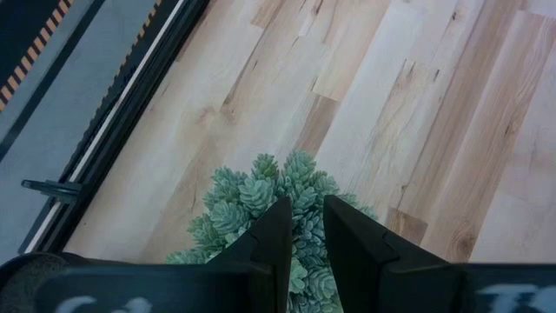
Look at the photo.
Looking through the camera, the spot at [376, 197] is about 29.3cm away.
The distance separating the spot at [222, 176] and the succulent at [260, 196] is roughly 4.9cm.
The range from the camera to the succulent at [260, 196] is 17.8cm.
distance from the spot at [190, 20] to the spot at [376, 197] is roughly 32.7cm
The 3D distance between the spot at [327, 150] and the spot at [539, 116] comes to 21.7cm.
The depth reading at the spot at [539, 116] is 28.5cm.
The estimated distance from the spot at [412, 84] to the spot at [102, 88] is 163.6cm.
